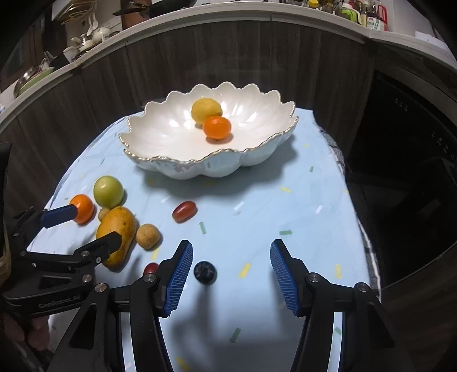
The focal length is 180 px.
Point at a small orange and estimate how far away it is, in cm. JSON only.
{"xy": [216, 127], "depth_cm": 26.1}
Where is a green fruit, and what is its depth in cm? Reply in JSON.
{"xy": [108, 190], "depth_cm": 19.6}
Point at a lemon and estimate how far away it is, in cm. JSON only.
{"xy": [203, 107], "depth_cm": 28.5}
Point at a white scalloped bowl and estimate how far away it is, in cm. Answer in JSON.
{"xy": [164, 141], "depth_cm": 29.9}
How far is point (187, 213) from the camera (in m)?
0.196
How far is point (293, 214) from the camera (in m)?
0.192
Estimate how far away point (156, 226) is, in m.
0.195
